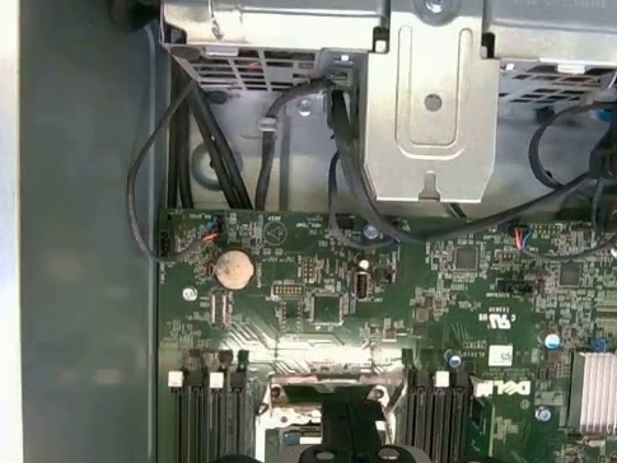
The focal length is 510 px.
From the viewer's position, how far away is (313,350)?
272 millimetres

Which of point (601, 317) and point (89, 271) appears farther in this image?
point (601, 317)

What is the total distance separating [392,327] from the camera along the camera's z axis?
0.892ft

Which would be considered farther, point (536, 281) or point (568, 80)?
point (536, 281)

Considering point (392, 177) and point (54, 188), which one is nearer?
point (54, 188)

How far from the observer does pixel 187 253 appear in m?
0.25

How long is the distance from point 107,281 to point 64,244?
4.5 cm

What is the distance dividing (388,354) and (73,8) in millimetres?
214

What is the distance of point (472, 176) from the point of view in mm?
184

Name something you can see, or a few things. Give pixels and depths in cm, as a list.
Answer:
- motherboard (333, 297): 27.0 cm

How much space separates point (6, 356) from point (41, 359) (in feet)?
0.10

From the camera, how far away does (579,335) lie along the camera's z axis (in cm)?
27.5

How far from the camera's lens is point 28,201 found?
13.3cm

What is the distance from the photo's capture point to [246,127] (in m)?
0.28

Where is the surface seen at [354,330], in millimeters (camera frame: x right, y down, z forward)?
(25, 53, 272)

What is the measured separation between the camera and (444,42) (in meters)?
0.18

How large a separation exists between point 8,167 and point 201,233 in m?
0.15

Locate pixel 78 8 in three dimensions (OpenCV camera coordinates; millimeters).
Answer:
(-75, -72, 163)
